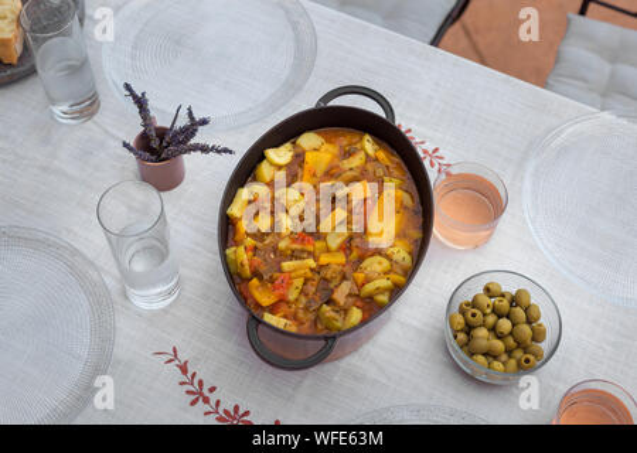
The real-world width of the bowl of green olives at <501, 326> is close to 0.118 m.
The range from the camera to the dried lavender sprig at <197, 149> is 1.139 m.
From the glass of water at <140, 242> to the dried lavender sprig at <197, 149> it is 0.117 m.
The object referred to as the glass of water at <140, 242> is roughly 0.136 m long.
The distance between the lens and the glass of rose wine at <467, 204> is 1.198 m.
